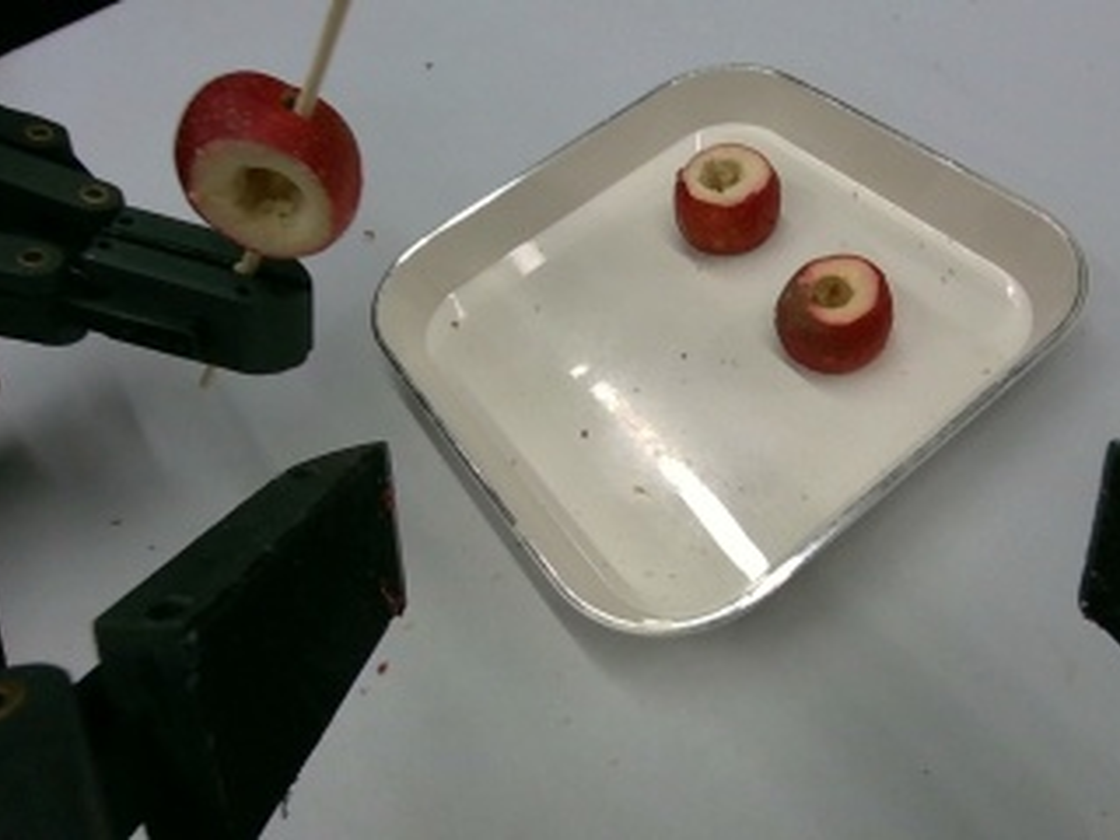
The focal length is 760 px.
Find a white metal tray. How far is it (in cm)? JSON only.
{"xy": [460, 285], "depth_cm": 23.7}
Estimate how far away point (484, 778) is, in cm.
15.8
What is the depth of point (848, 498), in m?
0.175
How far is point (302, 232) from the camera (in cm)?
13.9
